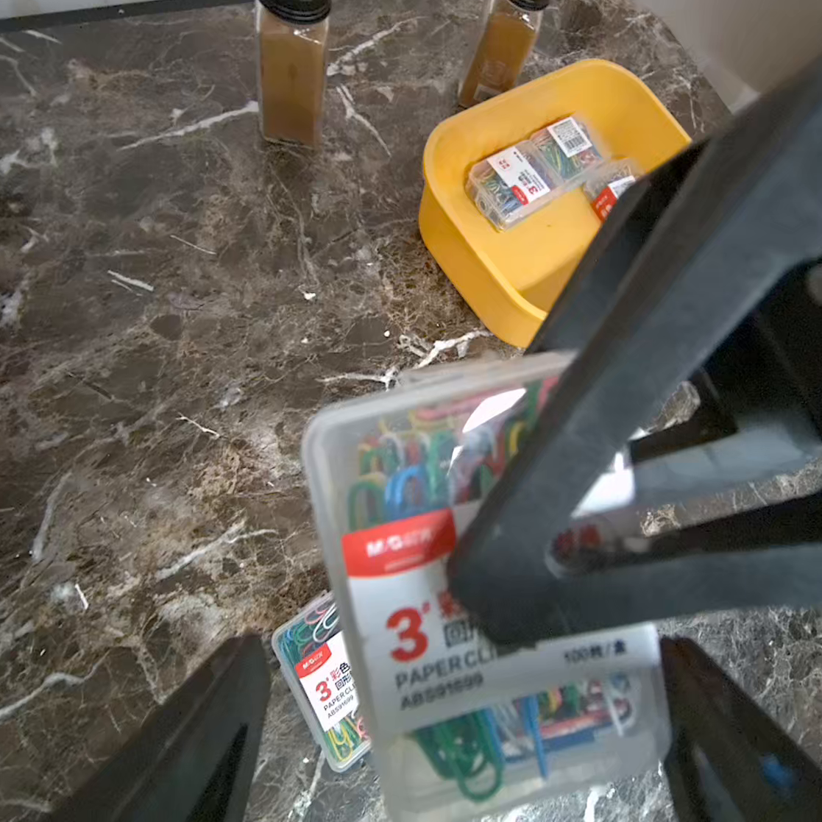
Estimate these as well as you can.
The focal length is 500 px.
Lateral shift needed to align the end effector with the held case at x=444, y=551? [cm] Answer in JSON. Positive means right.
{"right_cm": -0.2}
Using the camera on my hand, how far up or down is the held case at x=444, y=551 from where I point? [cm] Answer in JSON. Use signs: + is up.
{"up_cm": 3.2}
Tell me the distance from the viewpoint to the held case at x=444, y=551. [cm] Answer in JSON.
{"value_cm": 7.6}
